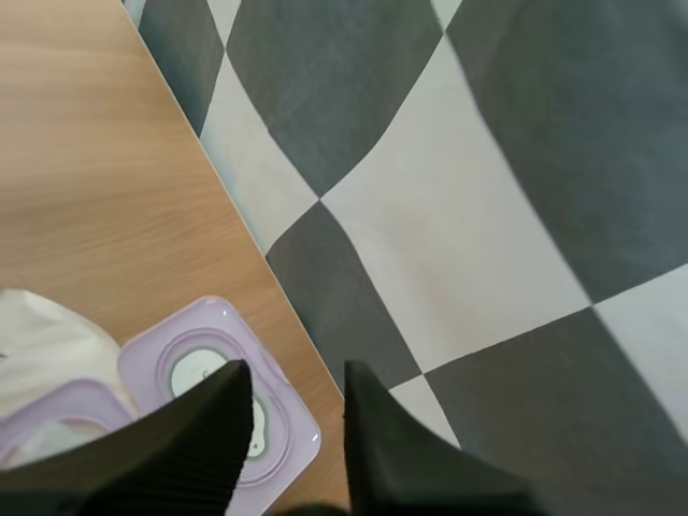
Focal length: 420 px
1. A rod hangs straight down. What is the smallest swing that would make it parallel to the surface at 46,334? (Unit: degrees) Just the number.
57
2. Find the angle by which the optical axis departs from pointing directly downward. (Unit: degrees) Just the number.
46
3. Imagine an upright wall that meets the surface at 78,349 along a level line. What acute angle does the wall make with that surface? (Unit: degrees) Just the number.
66
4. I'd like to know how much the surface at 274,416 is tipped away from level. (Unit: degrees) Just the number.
8
